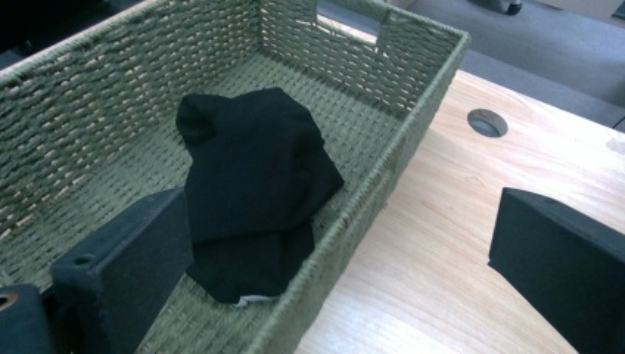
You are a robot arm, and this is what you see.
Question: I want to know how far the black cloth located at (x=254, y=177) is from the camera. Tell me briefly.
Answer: Looks like 24.9 centimeters.

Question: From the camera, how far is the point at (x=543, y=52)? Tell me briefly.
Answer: The depth is 158.4 centimeters.

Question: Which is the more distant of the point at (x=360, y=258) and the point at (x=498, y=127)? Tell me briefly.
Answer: The point at (x=498, y=127) is deeper.

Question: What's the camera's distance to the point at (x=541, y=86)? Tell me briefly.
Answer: Maybe 143.5 centimeters.

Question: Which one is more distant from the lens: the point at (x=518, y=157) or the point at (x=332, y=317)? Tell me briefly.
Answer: Farther: the point at (x=518, y=157)

